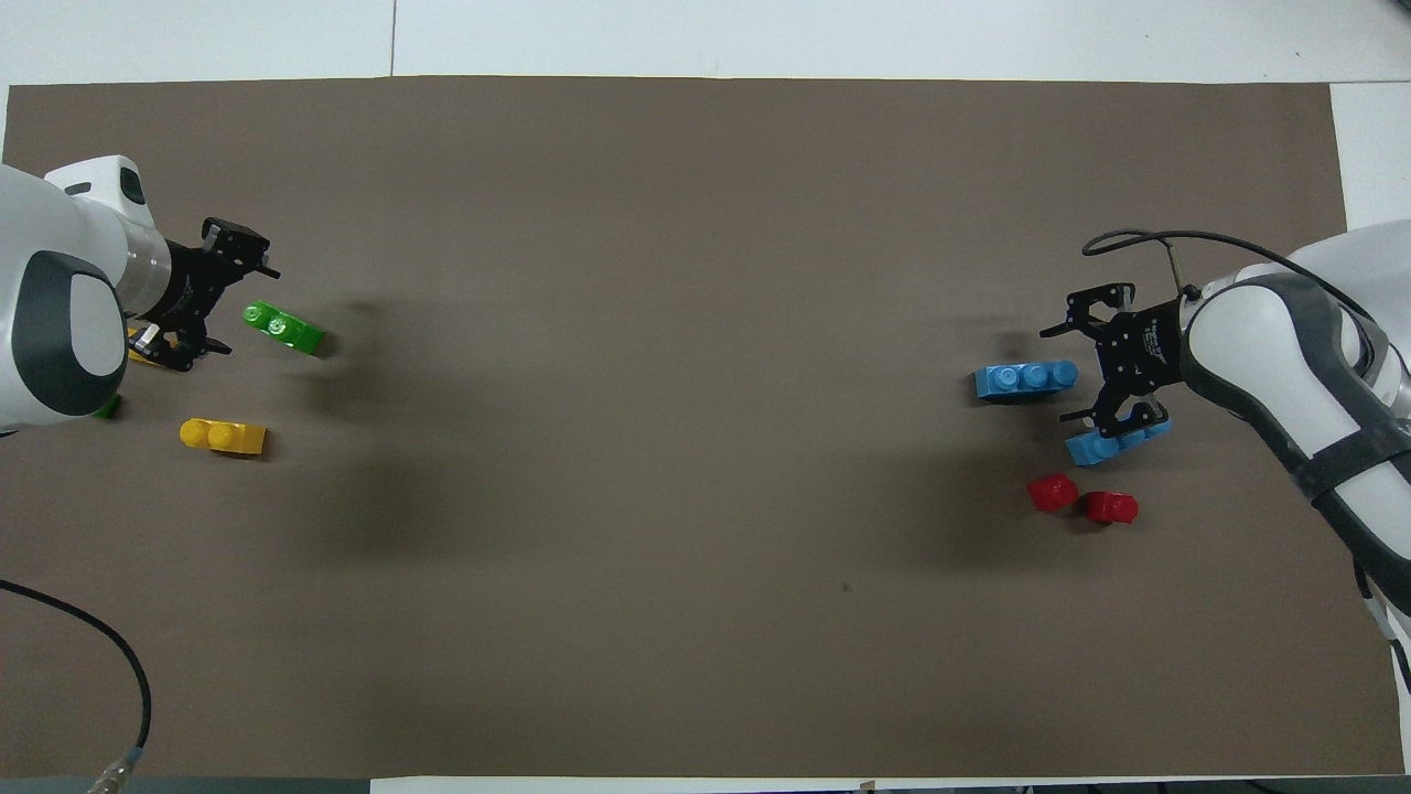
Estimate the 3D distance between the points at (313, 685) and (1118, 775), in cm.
87.2
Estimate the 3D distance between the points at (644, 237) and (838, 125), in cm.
26.6
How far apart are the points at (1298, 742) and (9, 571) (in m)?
1.426
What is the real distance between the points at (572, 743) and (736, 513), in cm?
30.4
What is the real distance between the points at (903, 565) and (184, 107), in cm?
99.8
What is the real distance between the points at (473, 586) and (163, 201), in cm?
58.2
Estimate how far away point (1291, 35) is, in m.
0.913
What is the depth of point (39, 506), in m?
0.843
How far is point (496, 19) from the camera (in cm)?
91.6
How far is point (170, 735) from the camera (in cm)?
81.0
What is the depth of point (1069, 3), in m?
0.918
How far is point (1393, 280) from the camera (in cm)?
52.2
